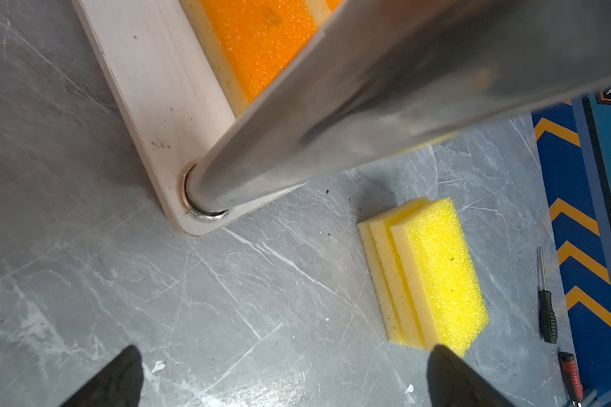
How big is the sideways gap from the hand to the sponge at 427,234, and which way (meters)? Round it. Tell me briefly.
Answer: Close to 0.12 meters right.
What advance is still needed to bring the fingertips level with the sponge at 427,234 (meters)? Round it. Tell me briefly.
Answer: About 0.15 meters, forward only.
